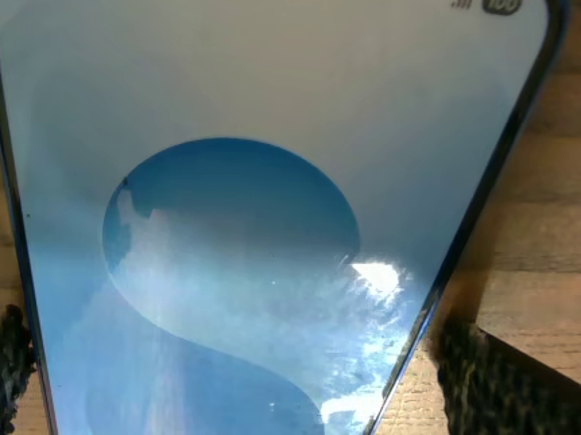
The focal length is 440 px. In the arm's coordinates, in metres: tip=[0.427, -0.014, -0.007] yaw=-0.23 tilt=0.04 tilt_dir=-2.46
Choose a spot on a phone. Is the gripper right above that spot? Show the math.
Phone: pixel (260, 104)
Going straight down, the gripper lands at: (235, 347)
Gap right in the image ≈ 0.003 m
Gap up in the image ≈ 0.057 m
Image right, in the arm's axes = (cos(yaw), sin(yaw)) = (cos(-0.23), sin(-0.23)) = (0.974, -0.228)
Image up, in the arm's axes = (-sin(yaw), cos(yaw)) = (0.228, 0.974)
Move = gap right × image right + gap up × image up = 0.003 × (0.974, -0.228) + 0.057 × (0.228, 0.974) = (0.016, 0.055) m
New position = tip + move = (0.427, -0.014) + (0.016, 0.055) = (0.443, 0.041) m
Length of the move = √(0.016² + 0.055²) = 0.057 m
Lined up (within 0.02 m)? 0.057 ≥ 0.02, so no
